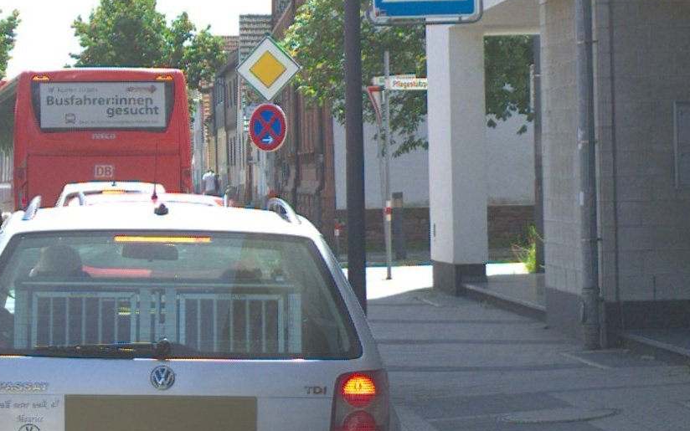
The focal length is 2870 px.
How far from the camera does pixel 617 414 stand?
17577 millimetres

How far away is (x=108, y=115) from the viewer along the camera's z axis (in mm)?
39967

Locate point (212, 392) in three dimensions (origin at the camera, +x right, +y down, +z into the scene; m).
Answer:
(-0.43, 0.58, 9.40)

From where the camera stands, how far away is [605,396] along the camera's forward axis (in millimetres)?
18814

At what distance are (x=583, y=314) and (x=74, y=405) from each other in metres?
17.0

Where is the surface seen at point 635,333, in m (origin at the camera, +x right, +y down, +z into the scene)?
(2.36, 0.95, 23.40)

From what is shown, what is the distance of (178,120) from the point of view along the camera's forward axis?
40.2 metres

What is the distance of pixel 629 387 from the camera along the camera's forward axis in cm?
1951

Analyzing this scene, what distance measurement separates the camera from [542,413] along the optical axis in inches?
702

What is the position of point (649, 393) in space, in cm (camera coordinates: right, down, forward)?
(197, 115, 1865)

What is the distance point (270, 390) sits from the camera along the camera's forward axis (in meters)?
9.45

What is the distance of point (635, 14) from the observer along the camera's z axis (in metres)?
23.4

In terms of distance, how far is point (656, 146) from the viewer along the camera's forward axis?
2340 cm
